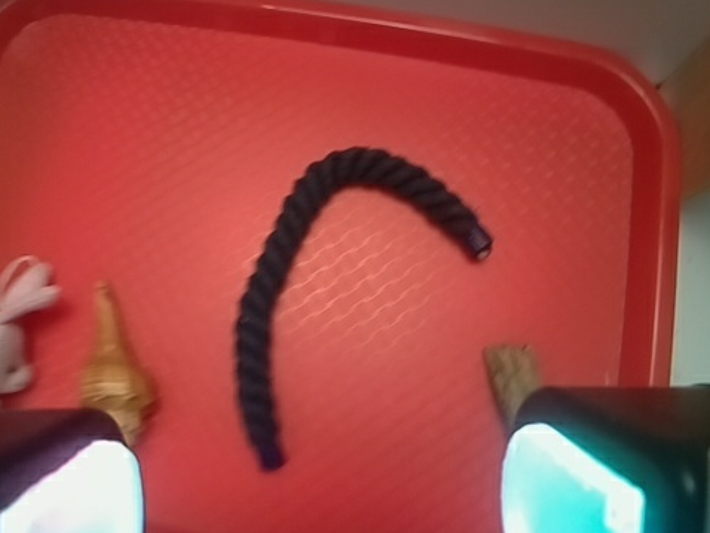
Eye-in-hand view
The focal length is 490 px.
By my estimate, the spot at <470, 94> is 28.5 cm from the camera.
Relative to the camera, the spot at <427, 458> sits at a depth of 24.2 cm.
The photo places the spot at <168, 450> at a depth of 23.1 cm.
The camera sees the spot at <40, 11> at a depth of 27.4 cm.
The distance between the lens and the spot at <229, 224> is 25.8 cm.
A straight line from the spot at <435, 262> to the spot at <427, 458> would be 9.8 cm long.
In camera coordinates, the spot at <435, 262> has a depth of 26.3 cm.
